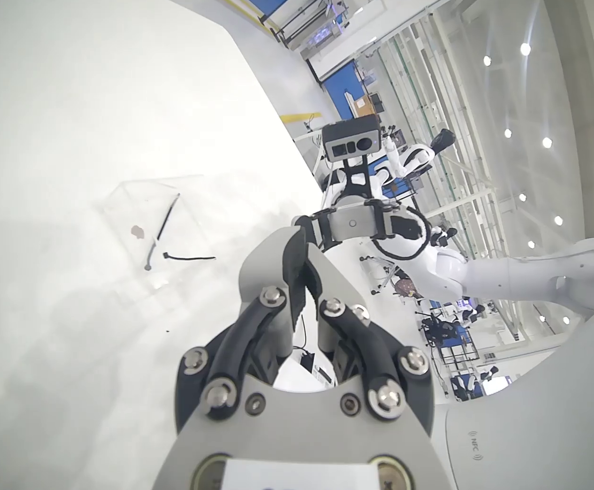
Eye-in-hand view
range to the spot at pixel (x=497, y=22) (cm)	357
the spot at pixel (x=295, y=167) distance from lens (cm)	62
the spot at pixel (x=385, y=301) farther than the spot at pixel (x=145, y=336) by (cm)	302
